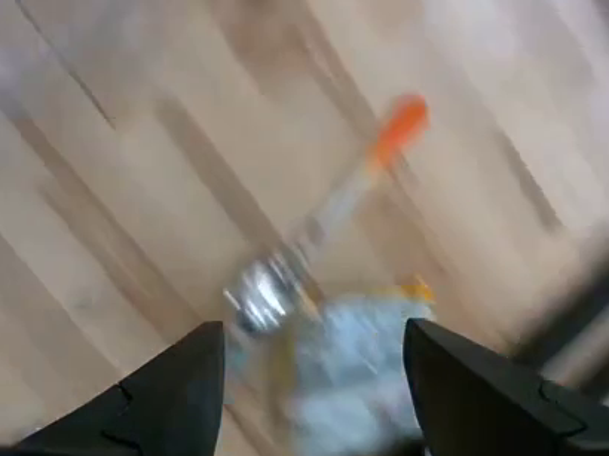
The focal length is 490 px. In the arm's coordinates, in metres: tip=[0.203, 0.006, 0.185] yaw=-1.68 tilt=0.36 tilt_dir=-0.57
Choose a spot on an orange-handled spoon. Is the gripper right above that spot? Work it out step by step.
Orange-handled spoon: at (326, 216)
Going straight down, the gripper lands at: (242, 284)
Gap right in the image ≈ 0.054 m
Gap up in the image ≈ 0.045 m
Image right, in the arm's axes = (cos(yaw), sin(yaw)) = (cos(-1.68), sin(-1.68)) = (-0.109, -0.994)
Image up, in the arm's axes = (-sin(yaw), cos(yaw)) = (0.994, -0.109)
Move = gap right × image right + gap up × image up = 0.054 × (-0.109, -0.994) + 0.045 × (0.994, -0.109) = (0.039, -0.059) m
New position = tip + move = (0.203, 0.006) + (0.039, -0.059) = (0.242, -0.053) m
Distance to move = √(0.039² + (-0.059)²) = 0.071 m
Lined up (within 0.02 m)? 0.071 ≥ 0.02, so no
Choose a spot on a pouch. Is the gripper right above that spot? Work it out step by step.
Pouch: at (349, 370)
Going straight down, the gripper lands at: (242, 284)
Gap right in the image ≈ 0.073 m
Gap up in the image ≈ -0.059 m
Image right, in the arm's axes = (cos(yaw), sin(yaw)) = (cos(-1.68), sin(-1.68)) = (-0.109, -0.994)
Image up, in the arm's axes = (-sin(yaw), cos(yaw)) = (0.994, -0.109)
Move = gap right × image right + gap up × image up = 0.073 × (-0.109, -0.994) + (-0.059) × (0.994, -0.109) = (-0.067, -0.066) m
New position = tip + move = (0.203, 0.006) + (-0.067, -0.066) = (0.136, -0.060) m
Distance to move = √((-0.067)² + (-0.066)²) = 0.094 m
Lined up (within 0.02 m)? 0.094 ≥ 0.02, so no
